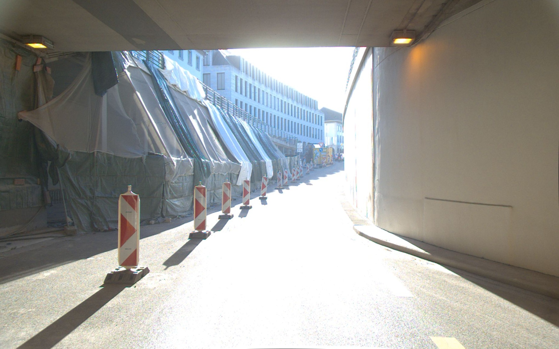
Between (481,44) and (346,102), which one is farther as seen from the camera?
(346,102)

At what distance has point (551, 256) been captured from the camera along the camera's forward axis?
697 centimetres

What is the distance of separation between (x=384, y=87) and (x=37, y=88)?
887cm

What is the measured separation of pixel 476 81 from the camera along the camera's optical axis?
8.53 m

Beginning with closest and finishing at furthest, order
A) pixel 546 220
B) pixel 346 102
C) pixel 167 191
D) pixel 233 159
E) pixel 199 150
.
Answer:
pixel 546 220
pixel 167 191
pixel 199 150
pixel 346 102
pixel 233 159

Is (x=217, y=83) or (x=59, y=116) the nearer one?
(x=59, y=116)

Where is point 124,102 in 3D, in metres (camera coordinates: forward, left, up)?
(14.94, 5.07, 2.11)

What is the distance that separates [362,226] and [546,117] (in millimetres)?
6580

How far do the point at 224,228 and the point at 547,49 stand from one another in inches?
356

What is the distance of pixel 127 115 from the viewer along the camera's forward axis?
14698 mm

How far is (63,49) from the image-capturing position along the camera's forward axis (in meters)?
11.9

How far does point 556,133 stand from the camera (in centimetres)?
688

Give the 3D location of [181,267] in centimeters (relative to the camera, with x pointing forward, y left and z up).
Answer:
(771, 169, -150)

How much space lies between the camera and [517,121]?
759 centimetres

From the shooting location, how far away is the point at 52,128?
470 inches

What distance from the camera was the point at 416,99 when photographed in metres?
10.4

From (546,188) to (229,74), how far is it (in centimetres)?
7010

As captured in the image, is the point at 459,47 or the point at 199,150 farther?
the point at 199,150

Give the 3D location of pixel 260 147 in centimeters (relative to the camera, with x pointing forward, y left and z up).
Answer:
(4001, 205, 197)

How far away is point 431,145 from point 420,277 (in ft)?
11.4

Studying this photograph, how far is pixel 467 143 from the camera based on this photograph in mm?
8552

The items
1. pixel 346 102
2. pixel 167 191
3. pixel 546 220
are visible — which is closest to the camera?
pixel 546 220

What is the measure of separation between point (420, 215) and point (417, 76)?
9.53 feet
